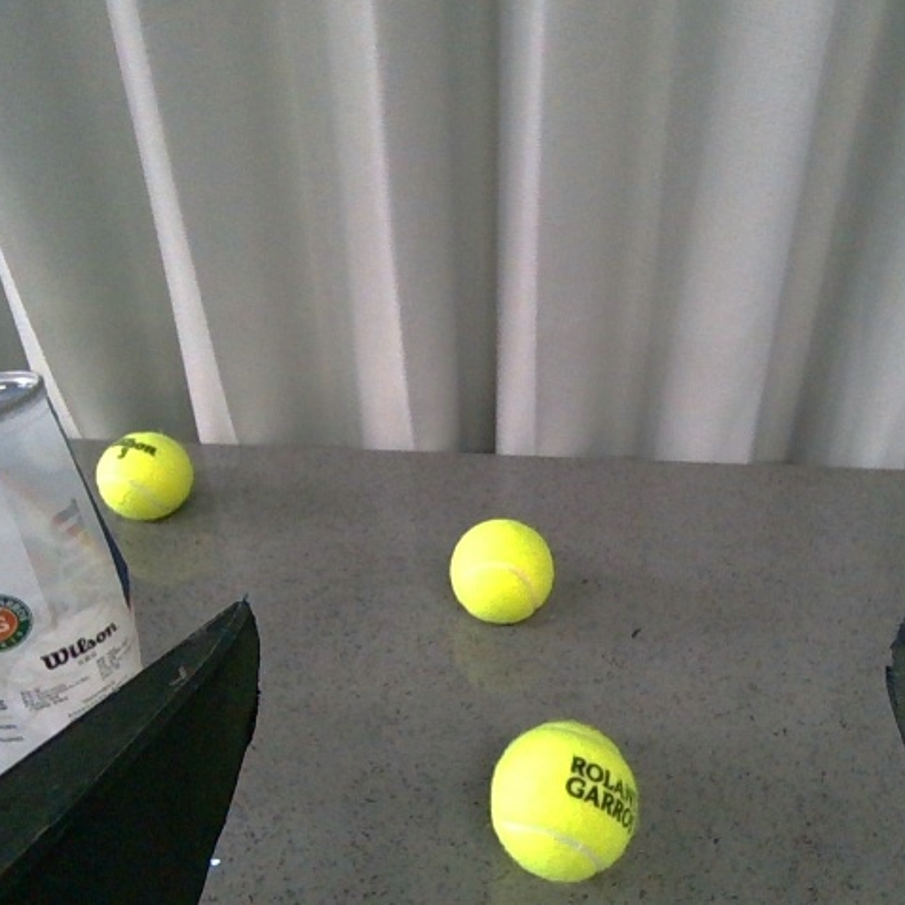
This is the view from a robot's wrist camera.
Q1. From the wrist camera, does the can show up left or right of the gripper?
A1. Left for the can.

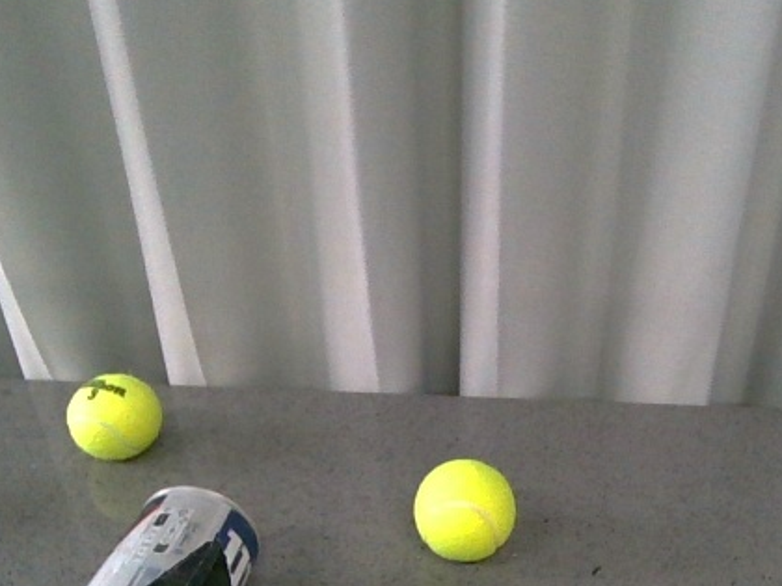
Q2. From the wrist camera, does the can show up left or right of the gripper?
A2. Left for the can.

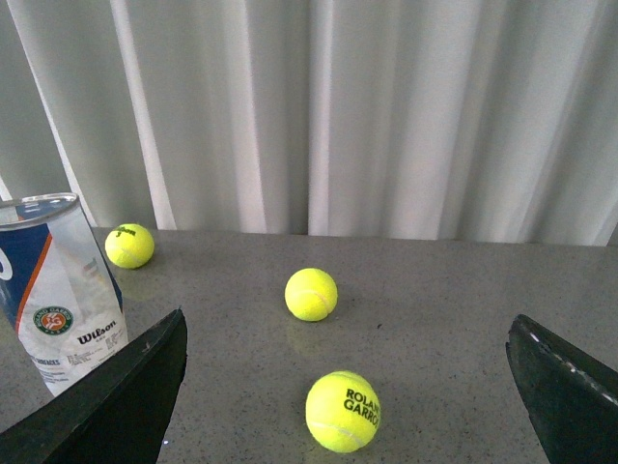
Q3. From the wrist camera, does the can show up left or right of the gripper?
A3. Left for the can.

